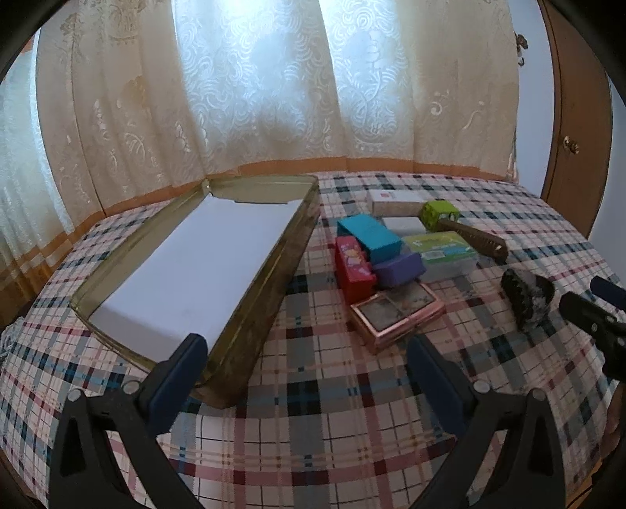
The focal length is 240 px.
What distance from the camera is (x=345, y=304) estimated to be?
20.2cm

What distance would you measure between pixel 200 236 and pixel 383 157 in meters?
0.376

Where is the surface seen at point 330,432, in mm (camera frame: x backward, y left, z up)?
(-121, -14, -100)

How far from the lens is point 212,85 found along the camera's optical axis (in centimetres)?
30.7

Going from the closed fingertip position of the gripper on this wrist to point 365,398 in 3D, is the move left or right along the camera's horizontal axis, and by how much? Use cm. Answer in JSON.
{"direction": "right", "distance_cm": 3.8}

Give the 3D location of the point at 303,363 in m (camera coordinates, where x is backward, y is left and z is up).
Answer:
(-0.161, 0.002, -0.068)

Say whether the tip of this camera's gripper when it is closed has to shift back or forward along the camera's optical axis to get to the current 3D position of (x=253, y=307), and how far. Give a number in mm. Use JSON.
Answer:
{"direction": "forward", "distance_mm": 24}

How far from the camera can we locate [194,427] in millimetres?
122

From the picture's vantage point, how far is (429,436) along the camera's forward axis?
108mm

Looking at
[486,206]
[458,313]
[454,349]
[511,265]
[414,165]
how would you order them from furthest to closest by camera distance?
[414,165]
[486,206]
[511,265]
[458,313]
[454,349]

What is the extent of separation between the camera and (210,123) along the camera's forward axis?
0.355m

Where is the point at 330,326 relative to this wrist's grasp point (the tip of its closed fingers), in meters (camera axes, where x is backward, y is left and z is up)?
(-0.054, -0.019, -0.011)

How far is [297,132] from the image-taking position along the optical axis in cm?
39.6

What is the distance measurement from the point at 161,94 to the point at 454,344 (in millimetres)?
548

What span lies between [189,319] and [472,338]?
9.46 inches

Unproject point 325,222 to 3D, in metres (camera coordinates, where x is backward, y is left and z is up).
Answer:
(-0.310, -0.025, 0.059)

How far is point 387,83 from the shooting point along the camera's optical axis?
319mm

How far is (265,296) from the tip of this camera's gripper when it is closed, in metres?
0.051

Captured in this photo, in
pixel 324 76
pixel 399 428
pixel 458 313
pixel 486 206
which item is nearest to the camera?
pixel 399 428

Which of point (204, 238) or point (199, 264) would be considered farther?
point (204, 238)

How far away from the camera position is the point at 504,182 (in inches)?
17.25

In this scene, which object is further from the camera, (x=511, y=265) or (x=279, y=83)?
(x=279, y=83)

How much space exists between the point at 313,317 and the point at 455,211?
0.754 feet

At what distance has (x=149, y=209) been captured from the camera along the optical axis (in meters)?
0.426

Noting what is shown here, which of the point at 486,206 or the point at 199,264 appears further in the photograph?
the point at 486,206

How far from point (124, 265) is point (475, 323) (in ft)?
1.230
